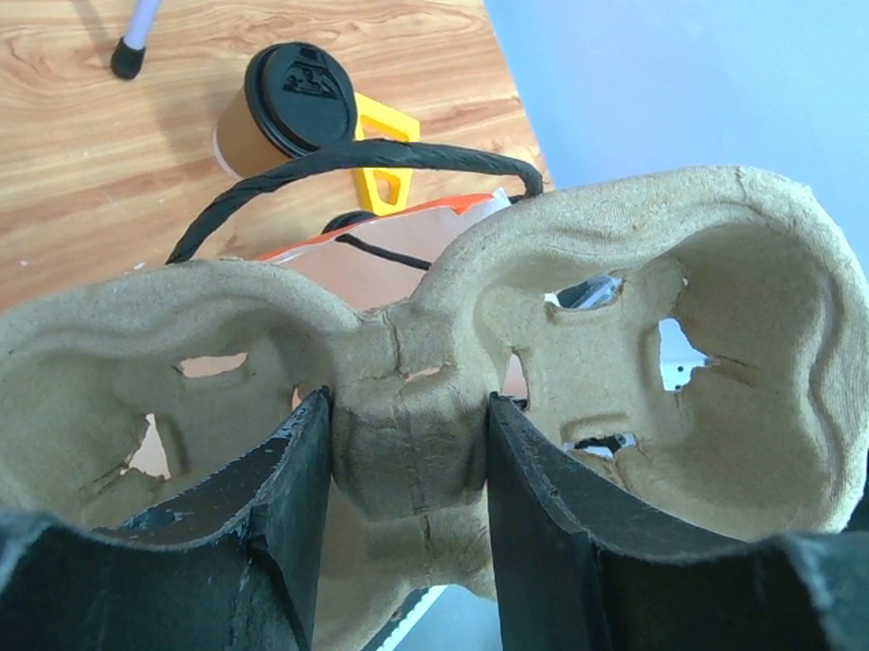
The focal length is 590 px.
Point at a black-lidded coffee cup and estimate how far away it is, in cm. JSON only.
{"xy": [291, 115], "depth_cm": 40.7}
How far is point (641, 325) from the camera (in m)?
0.158
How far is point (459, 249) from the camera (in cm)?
12.6
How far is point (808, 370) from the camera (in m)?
0.136
